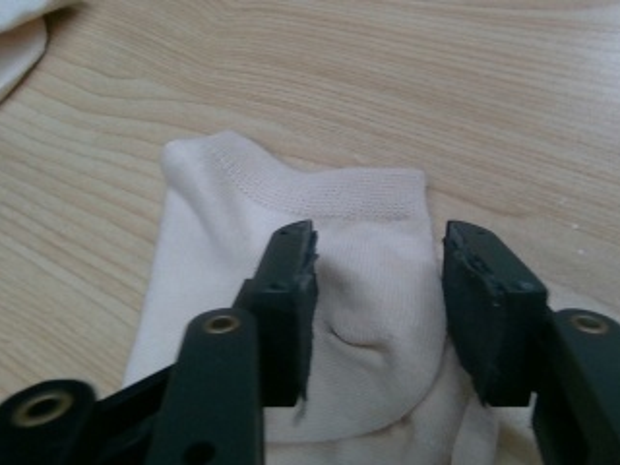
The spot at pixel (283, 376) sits 7.6 centimeters from the camera.
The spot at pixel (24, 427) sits 5.5 centimeters from the camera.
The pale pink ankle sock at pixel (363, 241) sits 11.6 centimeters from the camera.
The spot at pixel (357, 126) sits 13.9 centimeters from the camera.
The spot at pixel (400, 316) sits 10.7 centimeters from the camera.
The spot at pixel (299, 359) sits 7.5 centimeters from the camera.
